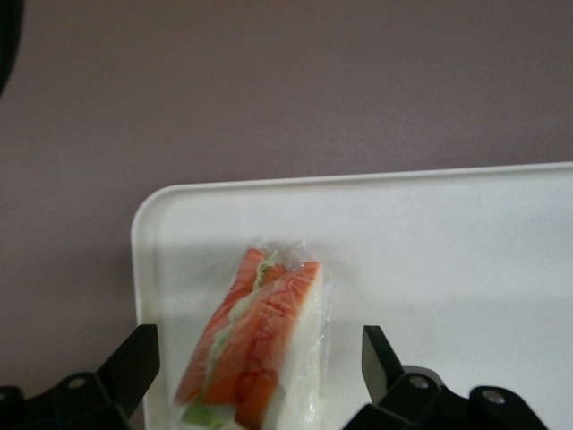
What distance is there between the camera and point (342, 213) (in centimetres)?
23.6

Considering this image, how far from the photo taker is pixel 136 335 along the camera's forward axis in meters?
0.135

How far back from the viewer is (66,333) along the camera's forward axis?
0.818ft

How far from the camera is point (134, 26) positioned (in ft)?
0.787

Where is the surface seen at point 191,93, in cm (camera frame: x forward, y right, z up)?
(24.0, -6.8, 8.7)

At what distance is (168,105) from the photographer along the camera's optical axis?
0.241 meters

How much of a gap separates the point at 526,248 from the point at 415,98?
0.126 m

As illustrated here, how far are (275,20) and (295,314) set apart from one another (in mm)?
194

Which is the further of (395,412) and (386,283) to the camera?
(386,283)

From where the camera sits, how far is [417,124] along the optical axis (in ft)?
0.766

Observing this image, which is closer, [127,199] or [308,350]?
[308,350]

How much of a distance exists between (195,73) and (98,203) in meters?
0.114

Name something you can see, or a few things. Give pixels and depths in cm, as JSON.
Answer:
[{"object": "sandwich", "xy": [260, 345], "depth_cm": 16.0}, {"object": "tray", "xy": [465, 233], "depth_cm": 23.3}]

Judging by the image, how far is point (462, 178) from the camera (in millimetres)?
232

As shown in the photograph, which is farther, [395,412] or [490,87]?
[490,87]

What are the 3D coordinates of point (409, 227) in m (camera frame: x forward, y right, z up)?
(0.235, 0.082, -0.006)

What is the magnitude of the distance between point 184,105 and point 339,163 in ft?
0.375

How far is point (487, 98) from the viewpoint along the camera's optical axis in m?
0.231
